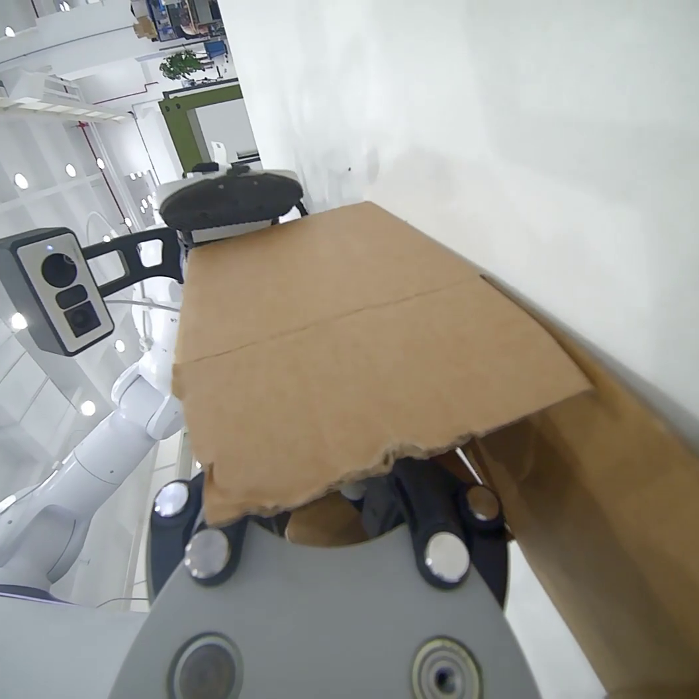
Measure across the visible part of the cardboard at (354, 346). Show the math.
True span ≈ 8.0 cm
Edge pixels: (177, 396), (512, 302)
Apparent span = sqrt((512 - 177)^2 + (396 - 302)^2) = 348 px
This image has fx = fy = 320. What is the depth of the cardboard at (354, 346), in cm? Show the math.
Distance from the camera = focal length * true span / apparent span = 320 * 8.0 / 348 = 7.4 cm
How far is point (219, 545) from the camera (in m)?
0.054
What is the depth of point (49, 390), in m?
4.204
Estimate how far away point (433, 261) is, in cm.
8.9
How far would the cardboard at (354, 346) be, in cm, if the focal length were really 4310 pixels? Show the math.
Distance from the camera = focal length * true span / apparent span = 4310 * 8.0 / 348 = 99.1 cm
